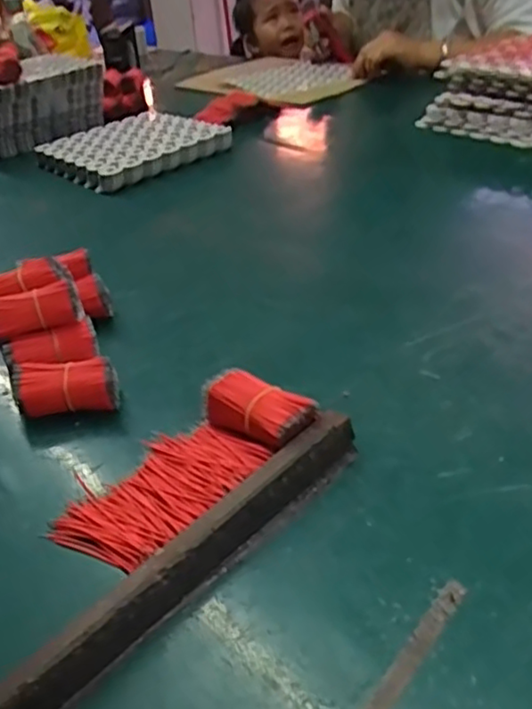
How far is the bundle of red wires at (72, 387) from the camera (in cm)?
46.2
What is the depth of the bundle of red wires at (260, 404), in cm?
41.1
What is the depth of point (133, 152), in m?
0.93
